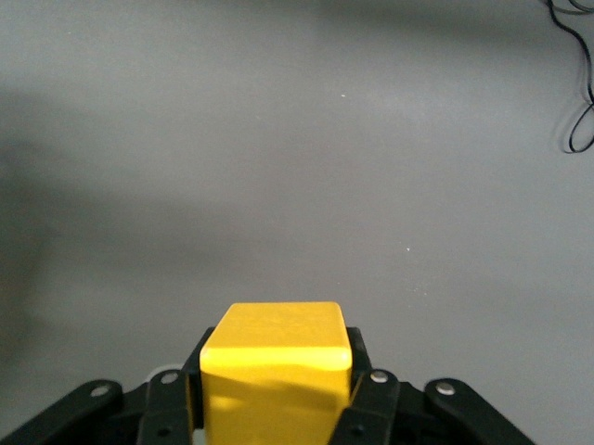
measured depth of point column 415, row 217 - 22.1 in.
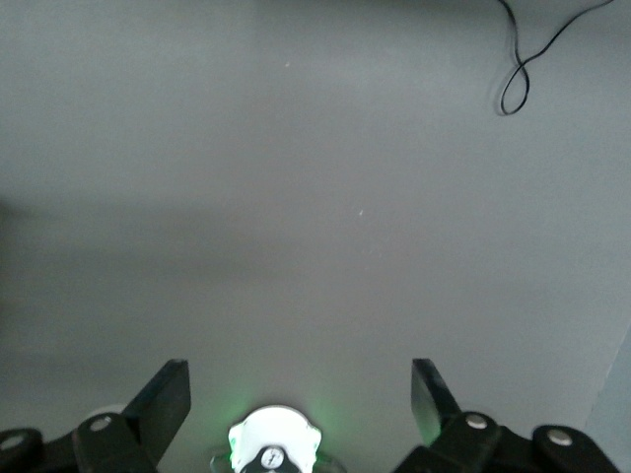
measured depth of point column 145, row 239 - 25.4 in.
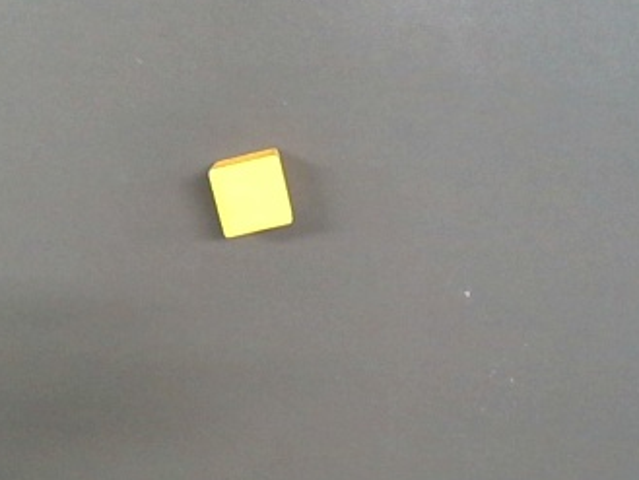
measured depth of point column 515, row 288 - 24.1 in.
